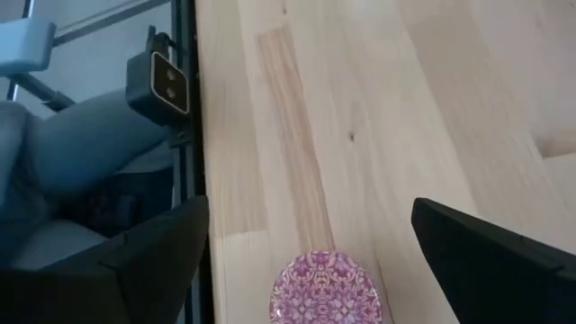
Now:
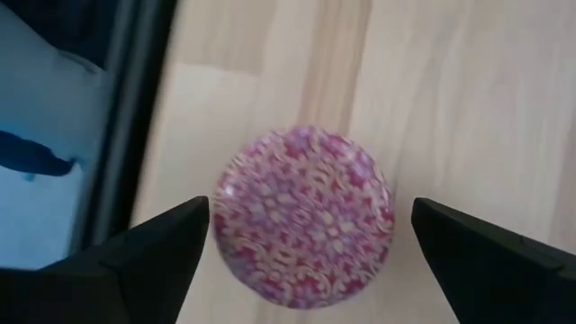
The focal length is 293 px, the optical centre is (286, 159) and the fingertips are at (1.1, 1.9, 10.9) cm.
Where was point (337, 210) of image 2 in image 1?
[340, 296]
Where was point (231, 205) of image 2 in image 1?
[281, 320]
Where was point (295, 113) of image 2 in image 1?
[299, 242]
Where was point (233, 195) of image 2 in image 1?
[280, 314]
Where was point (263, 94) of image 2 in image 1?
[274, 238]
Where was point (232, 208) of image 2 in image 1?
[283, 322]
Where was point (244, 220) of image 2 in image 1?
out of view
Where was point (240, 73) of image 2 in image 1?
[255, 230]
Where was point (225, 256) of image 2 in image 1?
out of view
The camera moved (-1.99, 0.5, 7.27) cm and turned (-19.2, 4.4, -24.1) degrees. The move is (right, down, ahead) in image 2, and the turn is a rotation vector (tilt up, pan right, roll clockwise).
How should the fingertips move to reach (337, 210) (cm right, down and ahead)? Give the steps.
Match in image 1: (340, 296)
Lens distortion: small
Without the rotation = (340, 296) rotated by (19.2, -4.4, 24.1) degrees = (278, 196)
Disparity in x = 278 - 337 = -59 px
Pixels from centre = 278 - 286 = -8 px
Depth = (focal length * move right - pixels from centre * move ahead) / disparity = (293 * (-1.99) - (-8) * 7.27) / (-59) = (-583.07 - (-58.16)) / (-59) = -524.91 / (-59) = 8.9 cm
Right of the camera = (x - centre x) * depth / focal length = (337 - 286) * 8.9 / 293 = 1.5 cm
Down from the camera = (y - centre y) * depth / focal length = (210 - 159) * 8.9 / 293 = 1.5 cm
From the fingertips = (right, down, depth) - fingertips = (1.5, 1.5, 8.9) - (1.1, 1.9, 10.9) = (0.4, -0.4, -2.0) cm
Would the fingertips close on that exact spot? yes
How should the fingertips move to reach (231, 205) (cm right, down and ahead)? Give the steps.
Match in image 1: (281, 320)
Lens distortion: small
Without the rotation = (281, 320) rotated by (19.2, -4.4, 24.1) degrees = (221, 194)
Disparity in y = 194 - 205 = -11 px
Pixels from centre = 194 - 159 = 35 px
Depth = (focal length * move down - pixels from centre * move ahead) / disparity = (293 * 0.5 - 35 * 7.27) / (-11) = (146.5 - 254.45) / (-11) = -107.95 / (-11) = 9.8 cm
Right of the camera = (x - centre x) * depth / focal length = (231 - 286) * 9.8 / 293 = -1.8 cm
Down from the camera = (y - centre y) * depth / focal length = (205 - 159) * 9.8 / 293 = 1.5 cm
From the fingertips = (right, down, depth) - fingertips = (-1.8, 1.5, 9.8) - (1.1, 1.9, 10.9) = (-2.9, -0.4, -1.1) cm
Would the fingertips close on that exact spot? maybe
